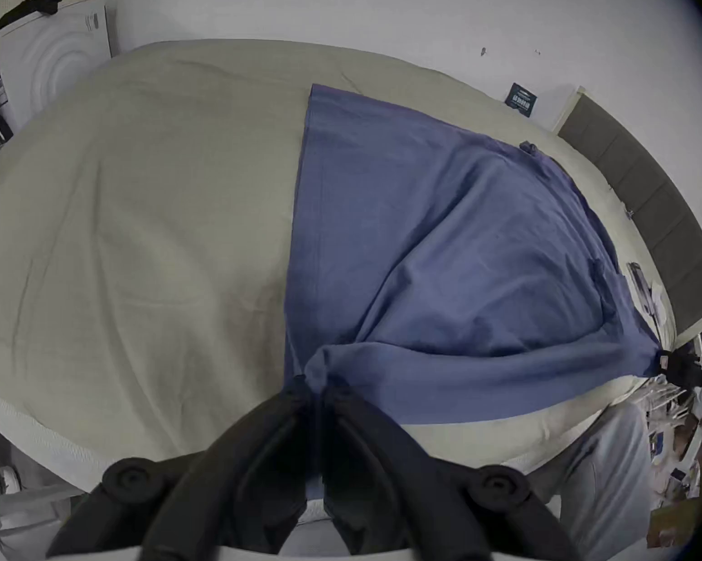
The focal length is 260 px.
Under 40 centimeters from the camera, point (179, 250)?
=> Yep
Point (326, 79) — depth, in centimetres?
=> 37.9
Which of the two, point (499, 405) or point (268, 436), is further from the camera?
=> point (499, 405)
Which one's further back, point (360, 167) or point (192, 265)?
=> point (360, 167)
Using depth, how far is point (268, 436) from point (179, 250), in centimetres?
=> 14.9
How far away does point (259, 118) sit from the point where this was shot, in centimetres?
=> 25.5
How far do you reckon point (259, 118) is from point (499, 405), in centimetres?
=> 38.2
